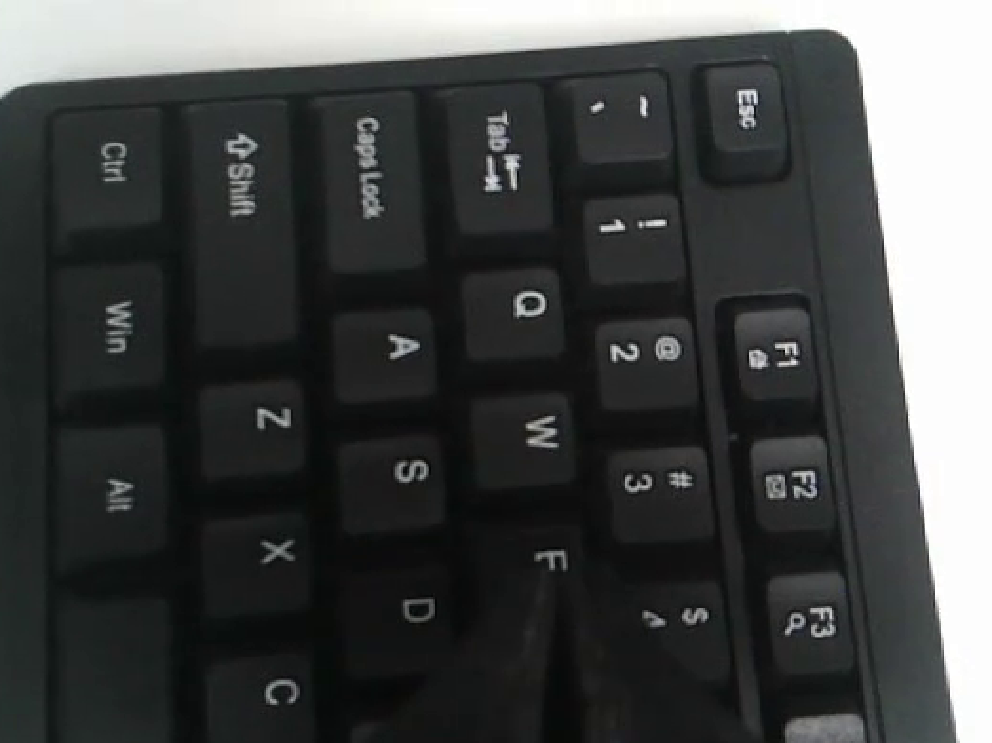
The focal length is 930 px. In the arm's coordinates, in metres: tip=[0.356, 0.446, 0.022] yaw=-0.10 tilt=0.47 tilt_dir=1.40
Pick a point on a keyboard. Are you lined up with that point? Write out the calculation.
Keyboard: pixel (282, 379)
Going straight down, the gripper lands at: (554, 669)
Error right in the picture ≈ -0.040 m
Error up in the picture ≈ 0.040 m
Picture right, in the arm's axes = (cos(yaw), sin(yaw)) = (cos(-0.10), sin(-0.10)) = (0.995, -0.100)
Picture up, in the arm's axes = (-sin(yaw), cos(yaw)) = (0.100, 0.995)
Move = error right * picture right + error up * picture up = -0.040 * (0.995, -0.100) + 0.040 * (0.100, 0.995) = (-0.036, 0.044) m
New position = tip + move = (0.356, 0.446) + (-0.036, 0.044) = (0.320, 0.490) m
Length of the move = sqrt((-0.036)^2 + 0.044^2) = 0.057 m
Lined up (within 0.02 m)? 0.057 >= 0.02, so no
